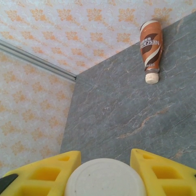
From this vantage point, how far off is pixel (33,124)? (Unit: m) About 0.747 meters.
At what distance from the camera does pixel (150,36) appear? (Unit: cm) I'd say 39.9 centimeters.
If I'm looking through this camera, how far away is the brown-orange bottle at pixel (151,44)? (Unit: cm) The depth is 39.4 centimeters.
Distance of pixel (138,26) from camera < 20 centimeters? no
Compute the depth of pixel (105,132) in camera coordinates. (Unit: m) Its depth is about 0.504 meters.
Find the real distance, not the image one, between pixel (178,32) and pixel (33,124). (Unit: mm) That's roughly 677 millimeters.
